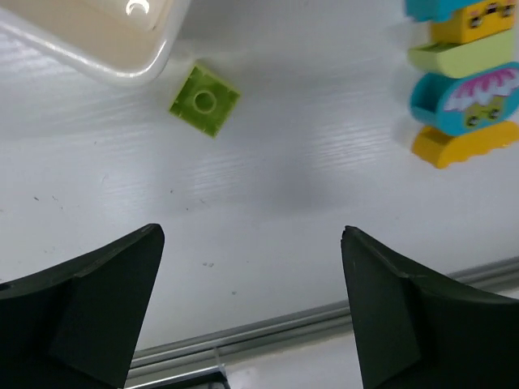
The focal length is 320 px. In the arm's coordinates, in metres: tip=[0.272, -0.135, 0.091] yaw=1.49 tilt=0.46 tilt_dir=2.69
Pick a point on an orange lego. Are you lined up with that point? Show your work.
Orange lego: at (487, 18)
Where the gripper would land: (230, 166)
Offset right in the image ≈ 0.144 m
Offset up in the image ≈ 0.094 m
Image right, in the arm's axes = (cos(yaw), sin(yaw)) = (cos(1.49), sin(1.49)) = (0.081, 0.997)
Image up, in the arm's axes = (-sin(yaw), cos(yaw)) = (-0.997, 0.081)
Move = offset right * image right + offset up * image up = 0.144 * (0.081, 0.997) + 0.094 * (-0.997, 0.081) = (-0.082, 0.151) m
New position = tip + move = (0.272, -0.135) + (-0.082, 0.151) = (0.190, 0.016) m
Distance to move = sqrt((-0.082)^2 + 0.151^2) = 0.172 m
Lined up (within 0.02 m)? 0.172 >= 0.02, so no
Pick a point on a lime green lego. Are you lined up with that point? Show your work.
Lime green lego: at (206, 100)
Where the gripper would land: (230, 166)
Offset right in the image ≈ -0.014 m
Offset up in the image ≈ 0.048 m
Image right, in the arm's axes = (cos(yaw), sin(yaw)) = (cos(1.49), sin(1.49)) = (0.081, 0.997)
Image up, in the arm's axes = (-sin(yaw), cos(yaw)) = (-0.997, 0.081)
Move = offset right * image right + offset up * image up = -0.014 * (0.081, 0.997) + 0.048 * (-0.997, 0.081) = (-0.049, -0.010) m
New position = tip + move = (0.272, -0.135) + (-0.049, -0.010) = (0.223, -0.145) m
Distance to move = sqrt((-0.049)^2 + (-0.010)^2) = 0.050 m
Lined up (within 0.02 m)? 0.050 >= 0.02, so no
